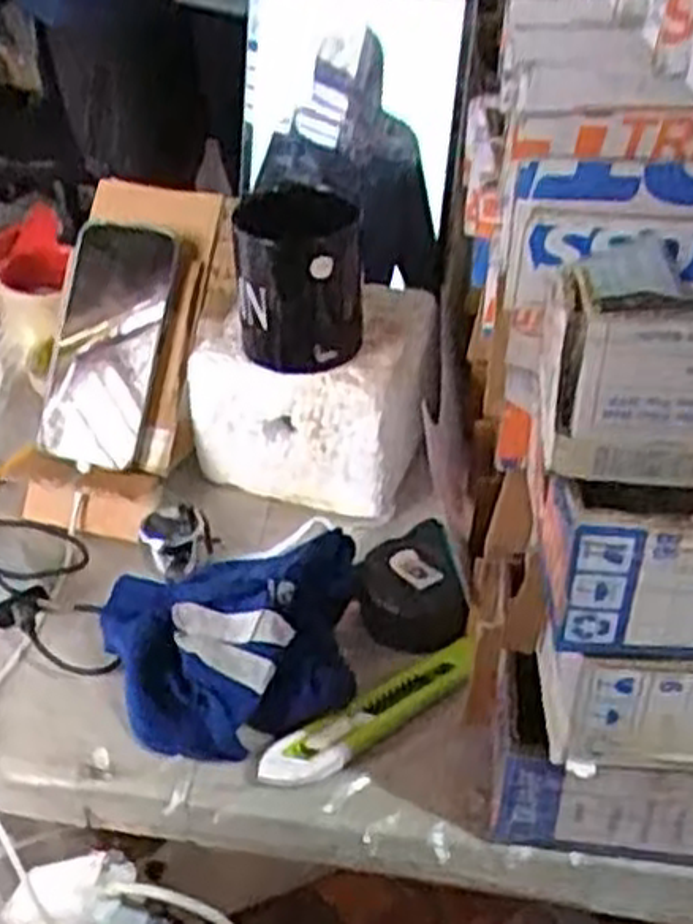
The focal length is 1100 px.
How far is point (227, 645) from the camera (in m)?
0.616
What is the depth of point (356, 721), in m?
0.609
